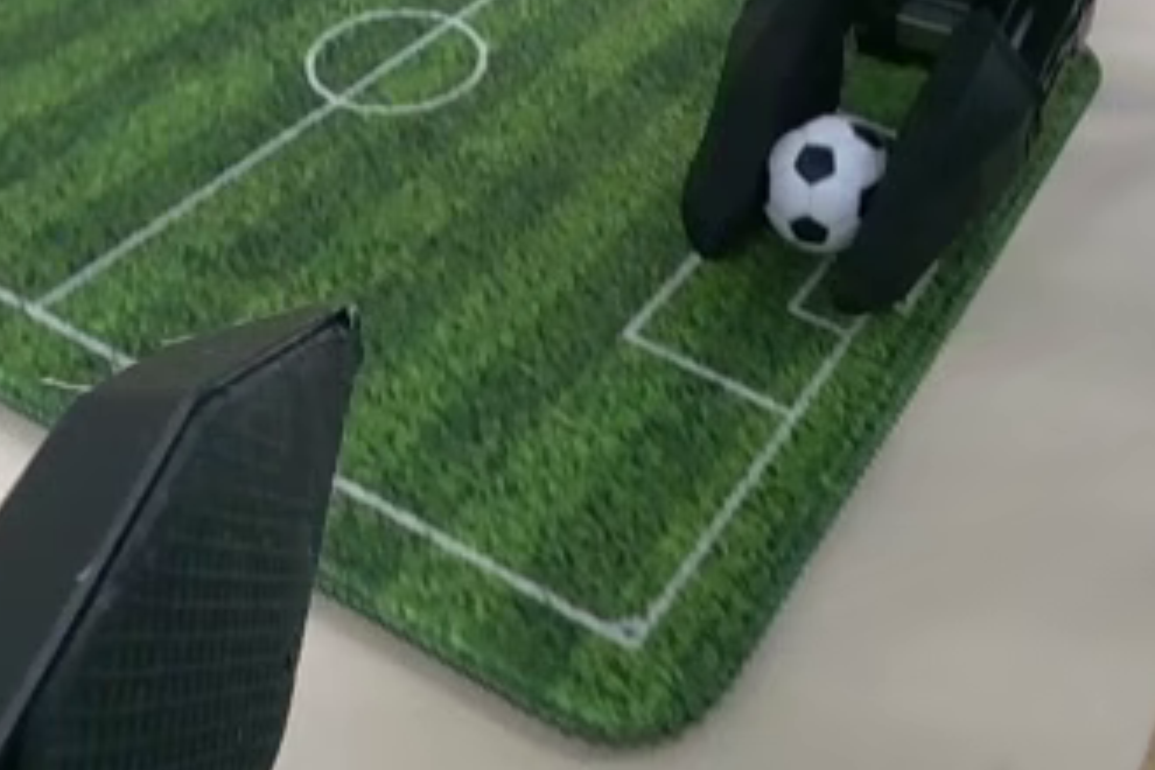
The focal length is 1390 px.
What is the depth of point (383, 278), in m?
0.219
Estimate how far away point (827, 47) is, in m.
0.247
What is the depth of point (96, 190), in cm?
22.7
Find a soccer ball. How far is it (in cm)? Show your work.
Position in the image: (824, 166)
Edge pixels: (791, 240), (847, 120)
Size in pixels = √((847 - 791)² + (240 - 120)²) = 132 px
Real size ≈ 2.2 cm
Depth = focal length × real size / size in pixels = 1390 × 2.2 / 132 = 23.2 cm
